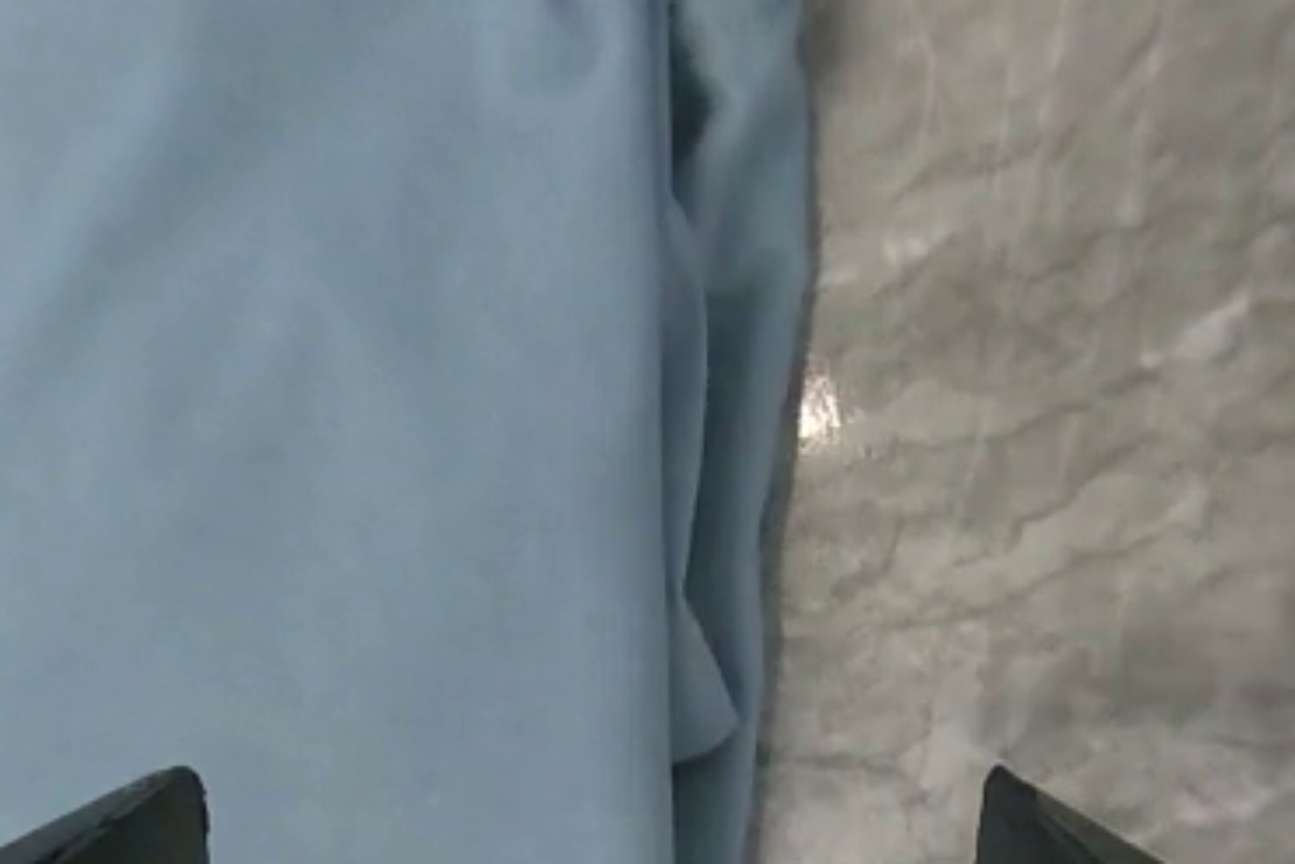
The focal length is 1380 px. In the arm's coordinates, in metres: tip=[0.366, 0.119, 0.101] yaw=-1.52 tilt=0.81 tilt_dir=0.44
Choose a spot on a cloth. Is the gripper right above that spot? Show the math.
Cloth: pixel (173, 295)
Spot straight below the gripper: (817, 677)
Error right in the image ≈ -0.117 m
Error up in the image ≈ 0.068 m
Image right, in the arm's axes = (cos(yaw), sin(yaw)) = (cos(-1.52), sin(-1.52)) = (0.051, -0.999)
Image up, in the arm's axes = (-sin(yaw), cos(yaw)) = (0.999, 0.051)
Move = error right × image right + error up × image up = -0.117 × (0.051, -0.999) + 0.068 × (0.999, 0.051) = (0.062, 0.120) m
New position = tip + move = (0.366, 0.119) + (0.062, 0.120) = (0.428, 0.239) m
Length of the move = √(0.062² + 0.120²) = 0.135 m
Lined up (within 0.02 m)? 0.135 ≥ 0.02, so no
